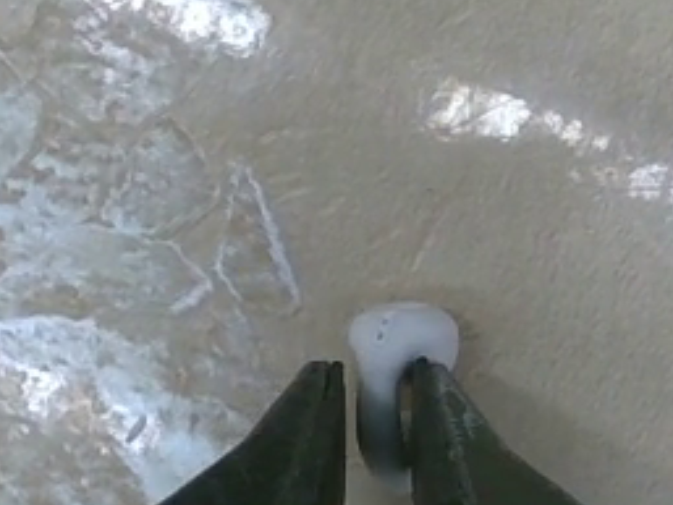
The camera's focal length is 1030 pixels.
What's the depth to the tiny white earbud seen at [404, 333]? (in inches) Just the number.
6.1
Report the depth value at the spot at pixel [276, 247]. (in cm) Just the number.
16.4
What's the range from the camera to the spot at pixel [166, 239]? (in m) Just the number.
0.166
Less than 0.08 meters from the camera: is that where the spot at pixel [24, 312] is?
no
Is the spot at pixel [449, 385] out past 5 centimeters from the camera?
yes
